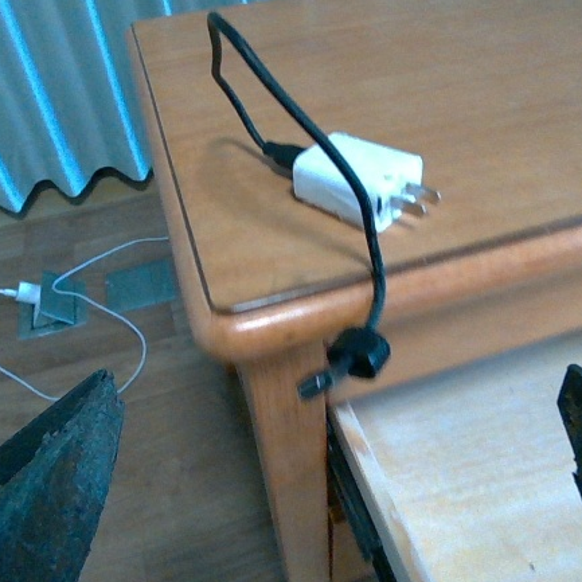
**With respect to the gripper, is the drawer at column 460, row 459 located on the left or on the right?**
right

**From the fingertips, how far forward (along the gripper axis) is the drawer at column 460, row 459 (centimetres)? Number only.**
18.0

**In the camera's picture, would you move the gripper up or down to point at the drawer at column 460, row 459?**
down

